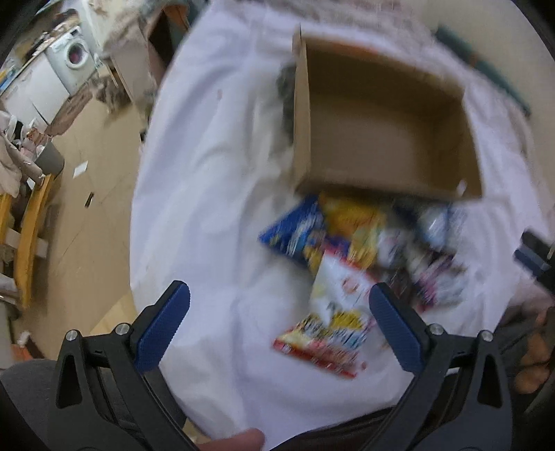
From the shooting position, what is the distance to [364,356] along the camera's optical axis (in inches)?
7.84

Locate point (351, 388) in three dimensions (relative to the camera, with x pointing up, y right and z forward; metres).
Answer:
(-0.194, 0.085, 0.183)

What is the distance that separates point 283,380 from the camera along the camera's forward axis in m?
0.19

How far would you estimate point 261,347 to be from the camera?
0.20 metres

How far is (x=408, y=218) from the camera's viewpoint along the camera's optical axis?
237mm

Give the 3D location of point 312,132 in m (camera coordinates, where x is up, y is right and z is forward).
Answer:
(0.128, 0.048, 0.282)

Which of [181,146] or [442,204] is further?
[181,146]

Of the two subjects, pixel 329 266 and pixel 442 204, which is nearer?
pixel 329 266

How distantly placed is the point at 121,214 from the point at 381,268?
3.232ft

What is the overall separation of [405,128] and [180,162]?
36.7cm

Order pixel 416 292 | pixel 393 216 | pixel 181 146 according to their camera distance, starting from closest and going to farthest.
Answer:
1. pixel 416 292
2. pixel 393 216
3. pixel 181 146

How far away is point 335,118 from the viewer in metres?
0.28

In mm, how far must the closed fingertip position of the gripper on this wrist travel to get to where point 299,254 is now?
85

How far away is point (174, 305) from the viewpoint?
0.09 metres

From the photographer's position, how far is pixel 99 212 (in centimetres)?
75.6

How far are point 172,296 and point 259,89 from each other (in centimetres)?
37.6

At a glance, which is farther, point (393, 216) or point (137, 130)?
point (137, 130)

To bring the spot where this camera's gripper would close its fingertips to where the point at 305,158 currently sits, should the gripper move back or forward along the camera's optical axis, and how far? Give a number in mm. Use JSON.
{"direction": "forward", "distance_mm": 49}

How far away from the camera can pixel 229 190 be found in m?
0.26

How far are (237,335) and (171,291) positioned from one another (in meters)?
0.14

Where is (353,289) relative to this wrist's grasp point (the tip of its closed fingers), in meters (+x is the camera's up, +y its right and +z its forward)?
(-0.030, 0.073, 0.060)

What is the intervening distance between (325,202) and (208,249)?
0.457 ft

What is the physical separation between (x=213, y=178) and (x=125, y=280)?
748mm

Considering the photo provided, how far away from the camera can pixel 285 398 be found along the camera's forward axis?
0.18 m

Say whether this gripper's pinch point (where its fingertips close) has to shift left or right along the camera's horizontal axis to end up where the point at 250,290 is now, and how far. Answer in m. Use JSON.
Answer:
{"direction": "left", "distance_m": 0.031}

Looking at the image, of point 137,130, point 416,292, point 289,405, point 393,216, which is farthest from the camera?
point 137,130

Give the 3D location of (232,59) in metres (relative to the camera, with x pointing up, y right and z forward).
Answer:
(0.338, -0.095, 0.342)
